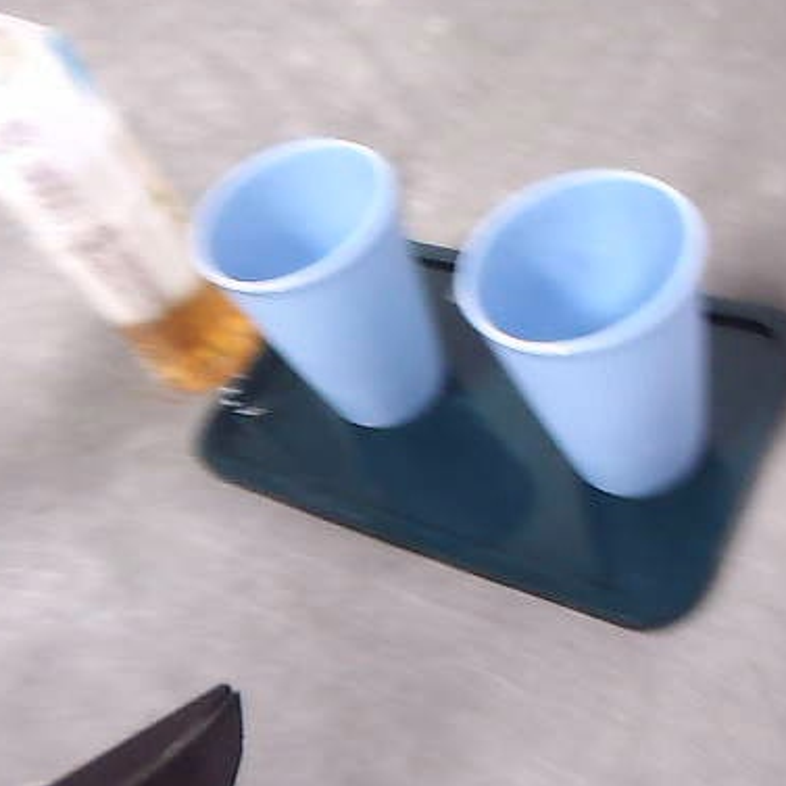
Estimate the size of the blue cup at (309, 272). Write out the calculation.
True span ~ 12.2 cm
Edge pixels: (276, 146), (348, 420)
Apparent span = sqrt((348 - 276)**2 + (420 - 146)**2) = 283 px
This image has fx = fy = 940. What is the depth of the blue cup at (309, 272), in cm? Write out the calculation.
Distance = focal length * true span / apparent span = 940 * 12.2 / 283 = 40.5 cm
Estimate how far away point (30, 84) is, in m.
0.36
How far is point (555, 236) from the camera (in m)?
0.35
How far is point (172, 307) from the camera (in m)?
0.46
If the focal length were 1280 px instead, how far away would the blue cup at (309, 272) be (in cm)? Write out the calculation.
Distance = focal length * true span / apparent span = 1280 * 12.2 / 283 = 55.2 cm
